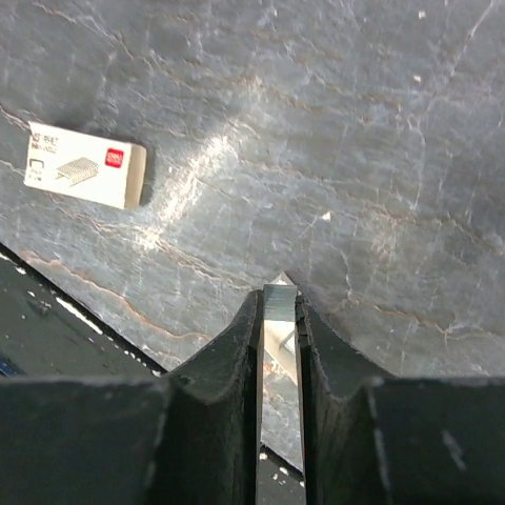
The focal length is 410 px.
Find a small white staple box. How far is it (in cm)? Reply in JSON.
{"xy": [71, 163], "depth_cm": 19.4}
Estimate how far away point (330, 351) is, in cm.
9.2
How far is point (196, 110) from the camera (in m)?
0.20
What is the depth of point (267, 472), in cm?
23.8
